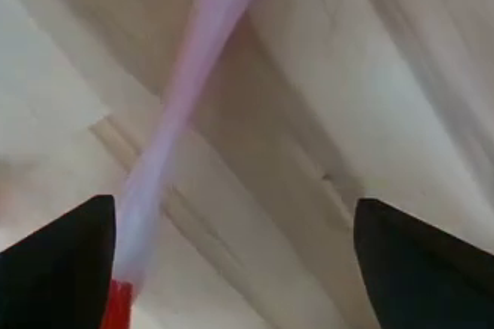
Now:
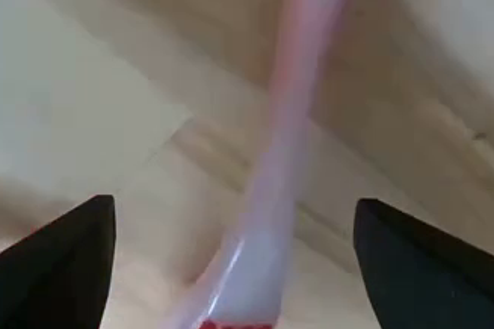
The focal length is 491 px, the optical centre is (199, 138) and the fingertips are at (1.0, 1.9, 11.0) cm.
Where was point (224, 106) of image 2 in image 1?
[133, 108]
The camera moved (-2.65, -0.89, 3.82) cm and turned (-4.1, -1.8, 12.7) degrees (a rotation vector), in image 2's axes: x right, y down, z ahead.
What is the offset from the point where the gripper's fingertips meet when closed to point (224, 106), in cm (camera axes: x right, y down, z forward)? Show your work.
In image 1: (133, 108)
Lens distortion: small
Corrected for the turn = (133, 108) rotated by (4.1, 1.8, -12.7) degrees = (139, 87)
Parallax in x = 139 - 224 = -85 px
Pixels from centre = 139 - 199 = -60 px
Depth = (focal length * move right - pixels from centre * move ahead) / parallax = (491 * (-2.65) - (-60) * 3.82) / (-85) = (-1301.15 - (-229.2)) / (-85) = -1071.95 / (-85) = 12.6 cm
Right of the camera = (x - centre x) * depth / focal length = (224 - 199) * 12.6 / 491 = 0.6 cm
Down from the camera = (y - centre y) * depth / focal length = (106 - 138) * 12.6 / 491 = -0.8 cm
From the fingertips = (right, down, depth) - fingertips = (0.6, -0.8, 12.6) - (1.0, 1.9, 11.0) = (-0.4, -2.7, 1.6) cm
If I closed now, would that point be between the fingertips? no
